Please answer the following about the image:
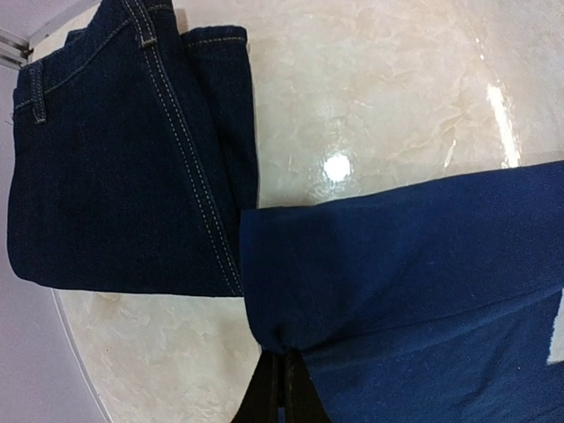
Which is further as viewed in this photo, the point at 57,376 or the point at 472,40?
the point at 57,376

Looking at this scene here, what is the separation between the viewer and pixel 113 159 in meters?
0.19

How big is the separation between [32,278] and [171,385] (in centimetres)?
16.3

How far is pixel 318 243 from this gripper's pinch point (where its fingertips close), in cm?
9.3

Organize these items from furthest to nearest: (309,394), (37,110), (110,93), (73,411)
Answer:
(73,411) > (37,110) > (110,93) > (309,394)

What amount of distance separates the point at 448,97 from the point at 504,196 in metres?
0.08

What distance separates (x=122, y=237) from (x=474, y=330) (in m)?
0.27

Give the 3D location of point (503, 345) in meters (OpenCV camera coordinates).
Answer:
(0.186, 0.115, 0.183)

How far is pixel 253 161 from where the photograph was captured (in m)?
0.19

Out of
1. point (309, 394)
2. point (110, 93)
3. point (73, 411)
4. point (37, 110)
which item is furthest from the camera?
point (73, 411)

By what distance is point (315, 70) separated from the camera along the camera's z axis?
0.653 ft

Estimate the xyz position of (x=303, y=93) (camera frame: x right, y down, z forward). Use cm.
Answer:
(1.7, -8.0, 20.1)

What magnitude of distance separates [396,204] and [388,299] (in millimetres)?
64

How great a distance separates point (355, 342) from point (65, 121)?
0.28 m

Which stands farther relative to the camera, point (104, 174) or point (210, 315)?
point (210, 315)

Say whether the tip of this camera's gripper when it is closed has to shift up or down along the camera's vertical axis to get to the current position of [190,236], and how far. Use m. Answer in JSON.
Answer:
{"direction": "up", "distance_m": 0.035}

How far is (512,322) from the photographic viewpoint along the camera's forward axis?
182 millimetres

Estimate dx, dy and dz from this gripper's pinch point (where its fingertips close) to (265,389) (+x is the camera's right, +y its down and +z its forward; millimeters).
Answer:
(-4, -6, -25)

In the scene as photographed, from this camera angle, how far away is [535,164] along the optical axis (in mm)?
179

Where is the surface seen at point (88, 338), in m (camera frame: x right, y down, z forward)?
(-0.188, 0.130, 0.235)

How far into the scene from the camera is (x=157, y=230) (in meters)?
0.18

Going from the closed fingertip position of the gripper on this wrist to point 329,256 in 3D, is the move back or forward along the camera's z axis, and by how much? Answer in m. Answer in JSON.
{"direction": "forward", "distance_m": 0.084}

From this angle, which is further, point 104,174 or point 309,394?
point 104,174

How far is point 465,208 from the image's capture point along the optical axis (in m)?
0.18

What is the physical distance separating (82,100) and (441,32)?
0.28 m

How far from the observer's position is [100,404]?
240 mm

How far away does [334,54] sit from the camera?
19.7cm
